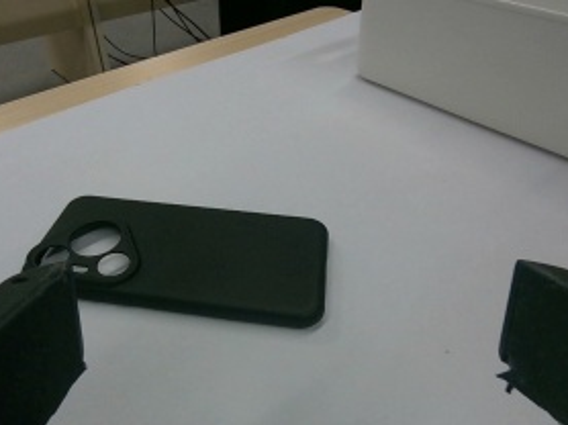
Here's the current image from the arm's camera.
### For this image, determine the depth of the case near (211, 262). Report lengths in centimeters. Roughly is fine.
Roughly 24 centimeters from the viewpoint.

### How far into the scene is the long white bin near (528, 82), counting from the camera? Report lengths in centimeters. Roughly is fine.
It's 33 centimeters away.

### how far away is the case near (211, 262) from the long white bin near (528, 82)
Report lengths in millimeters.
Just about 275 millimeters.

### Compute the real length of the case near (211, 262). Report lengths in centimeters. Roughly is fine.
About 16 centimeters, I think.

